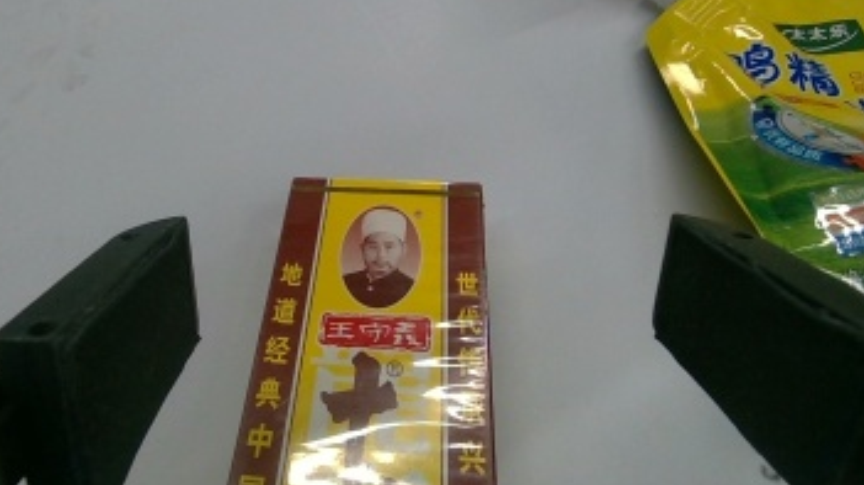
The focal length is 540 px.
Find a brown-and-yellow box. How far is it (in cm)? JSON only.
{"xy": [368, 424], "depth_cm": 12.2}
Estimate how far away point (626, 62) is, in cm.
22.8
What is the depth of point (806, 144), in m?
0.160
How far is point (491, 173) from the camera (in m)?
0.196
